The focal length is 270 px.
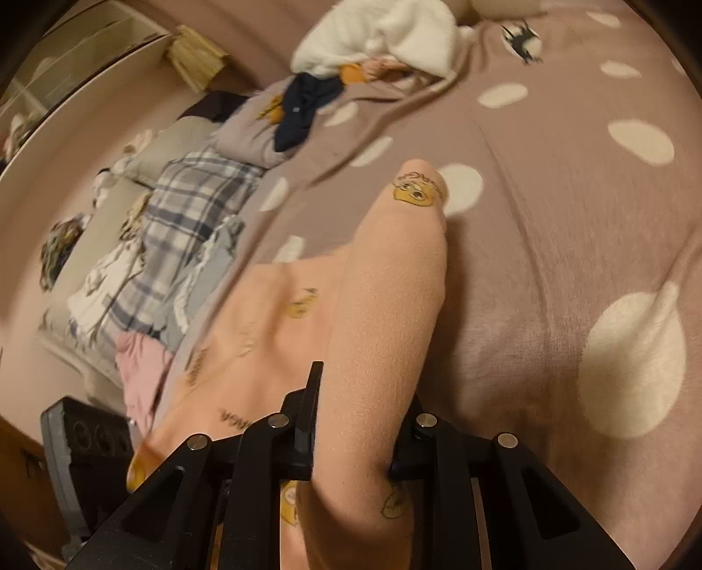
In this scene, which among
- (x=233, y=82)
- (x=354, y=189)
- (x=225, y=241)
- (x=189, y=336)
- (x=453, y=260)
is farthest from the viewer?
(x=233, y=82)

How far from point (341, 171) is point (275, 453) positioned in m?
0.352

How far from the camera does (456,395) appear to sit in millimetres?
109

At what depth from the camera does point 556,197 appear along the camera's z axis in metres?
0.116

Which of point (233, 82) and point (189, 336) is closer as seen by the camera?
point (189, 336)

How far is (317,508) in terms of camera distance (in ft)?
0.203

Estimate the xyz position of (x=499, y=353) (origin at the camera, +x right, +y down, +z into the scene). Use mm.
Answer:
(66, 23, 105)

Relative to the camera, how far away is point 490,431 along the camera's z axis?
0.091 metres

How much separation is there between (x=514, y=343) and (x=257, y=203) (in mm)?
606

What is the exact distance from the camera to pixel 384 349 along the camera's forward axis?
0.259 ft

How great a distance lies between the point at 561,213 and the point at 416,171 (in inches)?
3.39

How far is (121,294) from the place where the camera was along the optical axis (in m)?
0.473

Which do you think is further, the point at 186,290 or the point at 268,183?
the point at 268,183

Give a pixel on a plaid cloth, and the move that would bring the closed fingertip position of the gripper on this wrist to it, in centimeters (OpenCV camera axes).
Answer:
(184, 219), offset (-40.8, -23.7, 42.1)

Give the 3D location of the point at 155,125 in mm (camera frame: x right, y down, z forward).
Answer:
(-921, -830, 817)

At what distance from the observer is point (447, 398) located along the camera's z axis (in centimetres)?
11.1

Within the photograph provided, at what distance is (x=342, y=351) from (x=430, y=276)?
4.0 cm

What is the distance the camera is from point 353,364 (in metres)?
0.078
